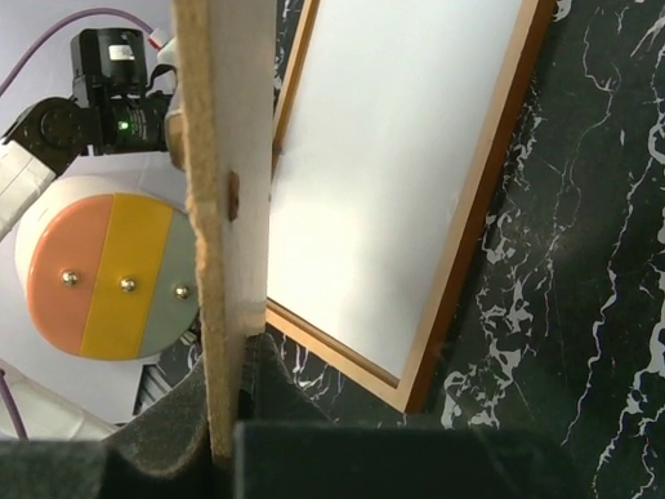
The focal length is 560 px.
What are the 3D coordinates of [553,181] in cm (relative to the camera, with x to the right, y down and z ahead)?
(16.1, -5.0, 43.4)

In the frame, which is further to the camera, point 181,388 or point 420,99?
point 420,99

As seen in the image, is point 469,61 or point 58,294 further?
point 58,294

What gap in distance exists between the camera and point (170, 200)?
899 millimetres

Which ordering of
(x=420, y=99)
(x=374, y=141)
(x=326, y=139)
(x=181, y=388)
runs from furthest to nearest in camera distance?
(x=326, y=139)
(x=374, y=141)
(x=420, y=99)
(x=181, y=388)

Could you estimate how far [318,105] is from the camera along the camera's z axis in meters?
0.675

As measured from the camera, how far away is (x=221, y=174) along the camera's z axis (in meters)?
0.076

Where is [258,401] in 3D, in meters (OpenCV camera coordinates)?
(-0.013, 0.026, 0.093)

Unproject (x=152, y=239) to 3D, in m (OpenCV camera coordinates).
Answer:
(-0.235, -0.013, 0.712)

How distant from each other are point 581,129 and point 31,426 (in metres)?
0.552

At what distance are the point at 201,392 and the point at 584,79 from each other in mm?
418

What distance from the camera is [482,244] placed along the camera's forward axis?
47.1 centimetres

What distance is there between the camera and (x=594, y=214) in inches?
16.02

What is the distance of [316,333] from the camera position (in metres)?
0.598

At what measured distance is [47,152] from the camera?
1.624ft

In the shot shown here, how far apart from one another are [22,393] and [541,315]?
18.70 inches

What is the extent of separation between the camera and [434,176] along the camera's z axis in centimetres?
52.1

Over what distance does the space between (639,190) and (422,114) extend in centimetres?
21.5

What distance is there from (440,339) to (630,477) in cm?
16.7

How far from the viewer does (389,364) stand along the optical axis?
0.521 m

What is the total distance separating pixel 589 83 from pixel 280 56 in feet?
1.463

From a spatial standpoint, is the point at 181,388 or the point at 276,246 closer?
the point at 181,388

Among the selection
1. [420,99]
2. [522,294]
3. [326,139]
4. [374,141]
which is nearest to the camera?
[522,294]
